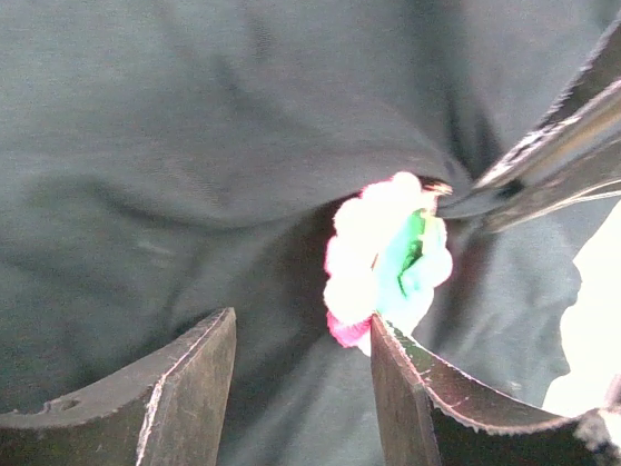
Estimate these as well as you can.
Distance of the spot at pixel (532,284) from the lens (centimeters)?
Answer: 23.9cm
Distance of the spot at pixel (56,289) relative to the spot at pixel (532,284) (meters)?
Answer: 0.229m
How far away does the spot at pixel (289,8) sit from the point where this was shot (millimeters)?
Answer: 170mm
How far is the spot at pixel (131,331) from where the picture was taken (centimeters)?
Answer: 13.6cm
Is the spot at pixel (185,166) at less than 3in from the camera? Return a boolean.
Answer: False
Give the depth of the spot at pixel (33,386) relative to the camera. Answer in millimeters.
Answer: 124mm
